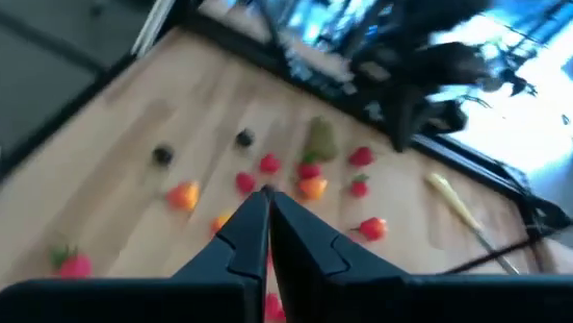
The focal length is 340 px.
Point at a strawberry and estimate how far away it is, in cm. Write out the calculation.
Pixel: (72, 263)
Edges: (53, 263), (90, 263)
Size in pixels = 90 − 53 = 37 px
Actual size ≈ 3.1 cm
Depth = focal length × actual size / size in pixels = 340 × 3.1 / 37 = 28.5 cm
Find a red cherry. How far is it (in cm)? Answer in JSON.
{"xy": [361, 158], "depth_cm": 53.1}
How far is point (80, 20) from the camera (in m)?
0.548
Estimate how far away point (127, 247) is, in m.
0.344
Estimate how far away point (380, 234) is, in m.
0.451
